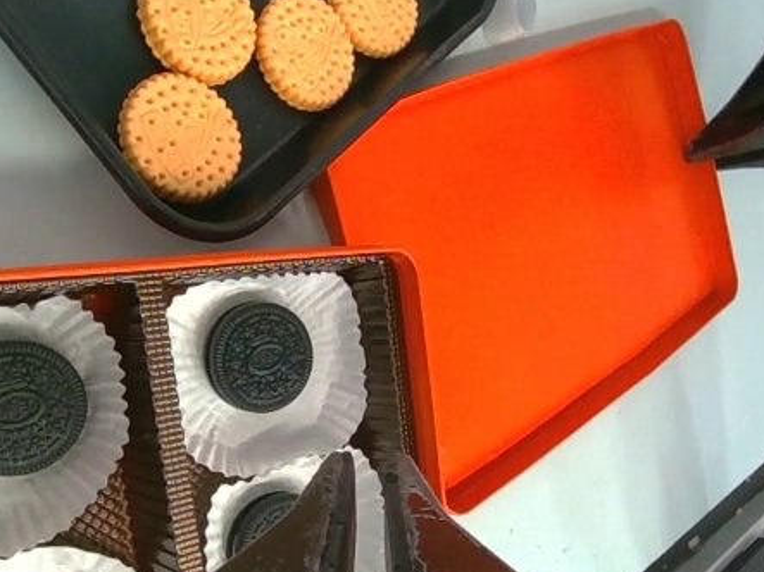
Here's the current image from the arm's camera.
Input: If the robot shifts sideways to the camera's left, does it go away from or toward the black tray at (54, 7)?
[A] toward [B] away from
Output: A
Input: In the camera view, which side of the orange lid at (516, 178), left or right, faces toward the gripper?
[A] left [B] right
Output: A
